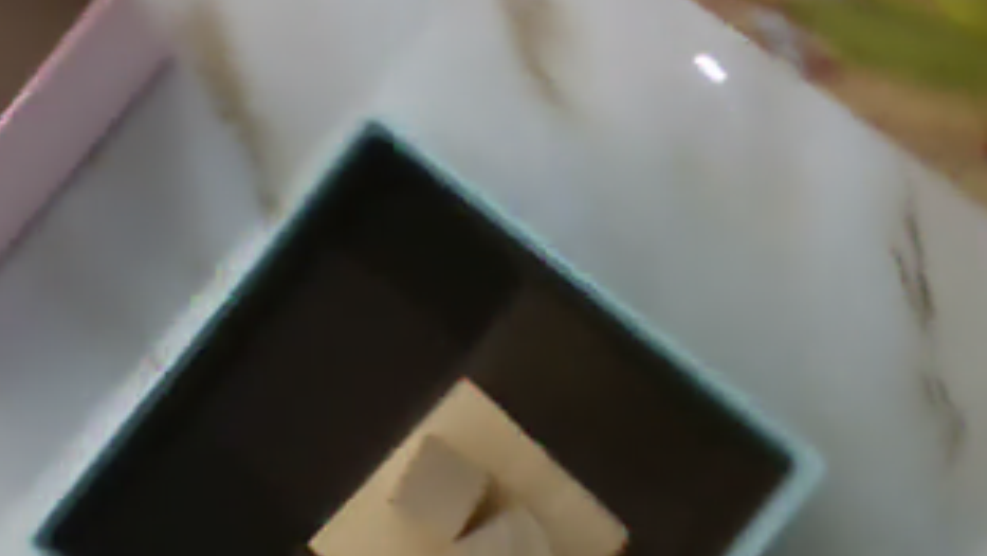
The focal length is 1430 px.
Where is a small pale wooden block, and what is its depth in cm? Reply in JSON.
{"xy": [439, 494], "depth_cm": 35.2}
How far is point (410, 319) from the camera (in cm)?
42.7
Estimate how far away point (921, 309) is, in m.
0.422
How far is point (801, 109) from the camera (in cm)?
42.5
